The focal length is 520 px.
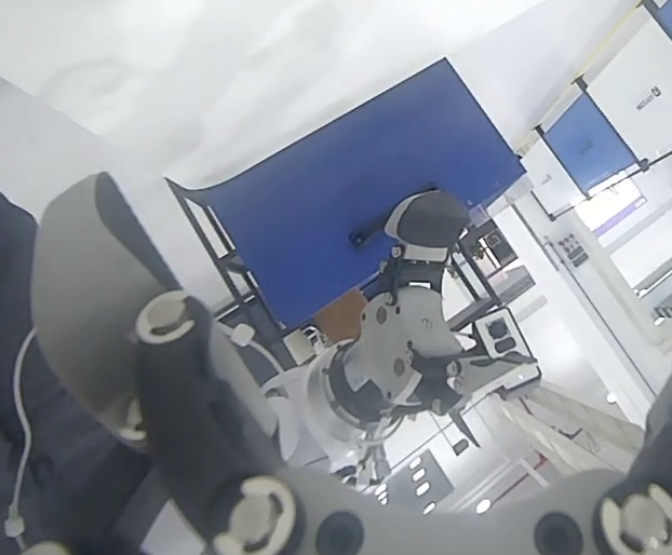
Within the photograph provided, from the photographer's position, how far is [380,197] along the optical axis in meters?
0.704

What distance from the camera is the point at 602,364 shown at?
5731 mm

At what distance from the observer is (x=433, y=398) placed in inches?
14.33

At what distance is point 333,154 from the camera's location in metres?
0.686

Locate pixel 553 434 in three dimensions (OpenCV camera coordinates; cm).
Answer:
(290.6, 216.1, 696.8)

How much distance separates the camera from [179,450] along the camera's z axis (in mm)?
81

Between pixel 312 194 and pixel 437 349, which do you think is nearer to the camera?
pixel 437 349

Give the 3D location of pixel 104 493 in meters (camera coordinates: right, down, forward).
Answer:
(-0.034, 0.032, 0.092)

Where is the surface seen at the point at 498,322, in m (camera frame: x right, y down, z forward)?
(0.132, 0.039, 0.422)

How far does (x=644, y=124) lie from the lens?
154.17 inches

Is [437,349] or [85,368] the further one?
[437,349]

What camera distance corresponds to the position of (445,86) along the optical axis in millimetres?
689

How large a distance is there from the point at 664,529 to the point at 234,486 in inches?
2.11

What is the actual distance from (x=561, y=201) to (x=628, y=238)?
1282 mm

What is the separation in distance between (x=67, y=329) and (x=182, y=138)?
0.442m

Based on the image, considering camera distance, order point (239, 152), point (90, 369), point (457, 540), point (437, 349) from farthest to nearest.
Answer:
point (239, 152) → point (437, 349) → point (90, 369) → point (457, 540)

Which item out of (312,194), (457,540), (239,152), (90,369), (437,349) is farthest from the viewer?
(312,194)

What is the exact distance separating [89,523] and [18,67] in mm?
320

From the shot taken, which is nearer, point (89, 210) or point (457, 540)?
point (457, 540)

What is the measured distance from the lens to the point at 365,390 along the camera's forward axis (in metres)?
0.388

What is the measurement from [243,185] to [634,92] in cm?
426.7

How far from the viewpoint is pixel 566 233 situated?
5.961m
